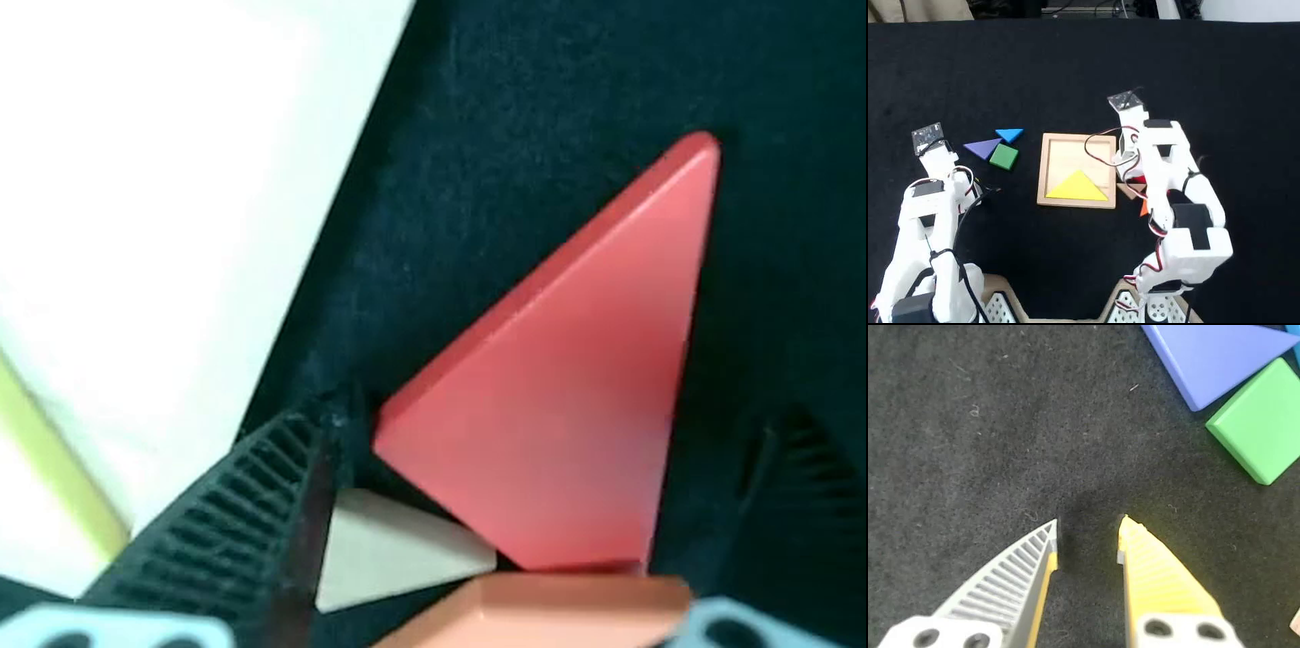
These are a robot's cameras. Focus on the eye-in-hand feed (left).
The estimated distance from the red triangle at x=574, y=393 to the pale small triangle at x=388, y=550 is 4.4 centimeters.
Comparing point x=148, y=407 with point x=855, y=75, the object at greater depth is point x=148, y=407.
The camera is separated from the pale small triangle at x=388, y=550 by 12.5 centimeters.
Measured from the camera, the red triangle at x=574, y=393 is 11.3 centimeters away.
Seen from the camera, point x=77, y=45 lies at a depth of 9.4 centimeters.
